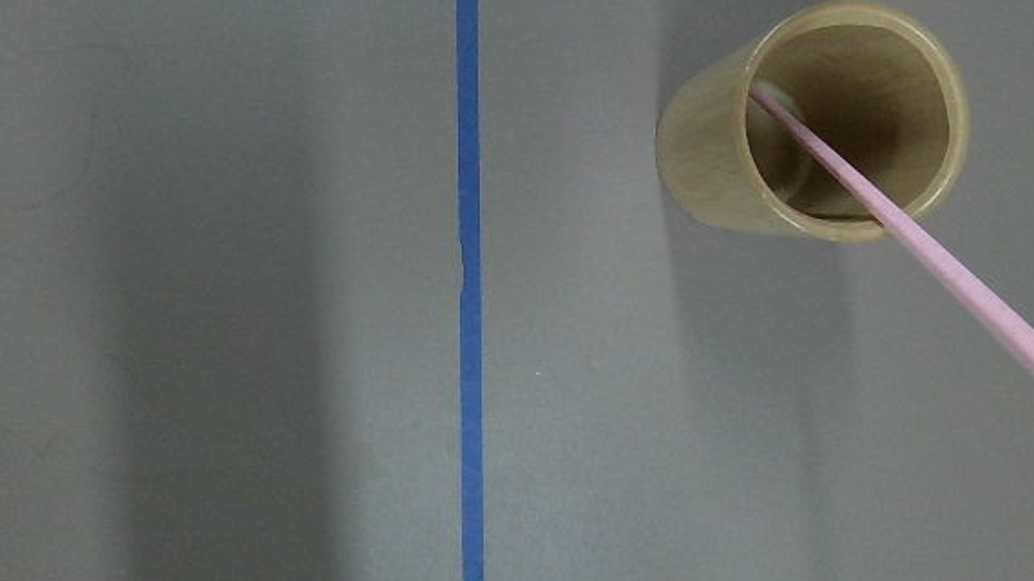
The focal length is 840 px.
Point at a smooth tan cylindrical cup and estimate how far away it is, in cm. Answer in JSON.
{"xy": [862, 73], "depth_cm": 32.9}
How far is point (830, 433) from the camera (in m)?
0.41
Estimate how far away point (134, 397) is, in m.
0.38
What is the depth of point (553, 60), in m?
0.40
